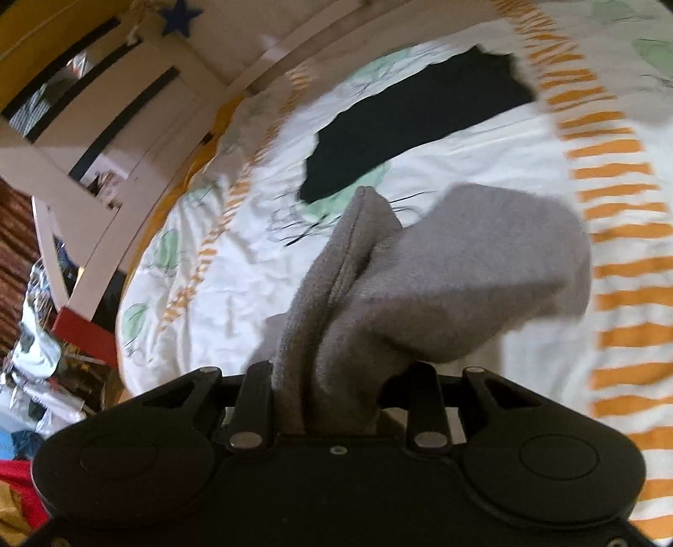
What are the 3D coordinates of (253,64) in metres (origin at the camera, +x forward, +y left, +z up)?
(1.127, 0.388, 0.947)

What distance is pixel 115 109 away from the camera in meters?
0.890

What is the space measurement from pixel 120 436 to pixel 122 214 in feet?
3.985

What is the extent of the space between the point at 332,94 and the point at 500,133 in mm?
650

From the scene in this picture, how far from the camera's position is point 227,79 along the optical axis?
4.101 ft

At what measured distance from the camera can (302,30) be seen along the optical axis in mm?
941

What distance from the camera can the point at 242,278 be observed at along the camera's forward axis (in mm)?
563

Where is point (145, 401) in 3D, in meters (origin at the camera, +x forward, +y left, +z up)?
(0.067, 0.051, -0.033)

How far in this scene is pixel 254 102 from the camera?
1176 millimetres

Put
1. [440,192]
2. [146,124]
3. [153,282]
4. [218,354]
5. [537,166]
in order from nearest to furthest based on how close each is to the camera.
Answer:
[537,166] < [440,192] < [218,354] < [153,282] < [146,124]

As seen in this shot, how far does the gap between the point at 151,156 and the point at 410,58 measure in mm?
1034

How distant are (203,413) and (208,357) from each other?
0.482 m

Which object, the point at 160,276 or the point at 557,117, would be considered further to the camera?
the point at 160,276

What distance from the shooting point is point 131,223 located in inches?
38.59

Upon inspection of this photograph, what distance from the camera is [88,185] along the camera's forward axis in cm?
90.8

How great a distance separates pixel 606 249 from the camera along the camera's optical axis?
19.1cm

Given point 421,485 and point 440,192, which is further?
point 440,192

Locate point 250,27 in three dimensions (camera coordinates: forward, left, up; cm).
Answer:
(98.3, 38.1, 105.7)

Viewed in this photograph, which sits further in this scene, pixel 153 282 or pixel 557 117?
pixel 153 282

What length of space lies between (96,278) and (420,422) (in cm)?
118.9

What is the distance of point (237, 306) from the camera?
20.64 inches

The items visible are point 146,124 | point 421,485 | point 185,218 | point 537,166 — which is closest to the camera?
point 421,485

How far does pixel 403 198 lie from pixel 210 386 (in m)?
0.366
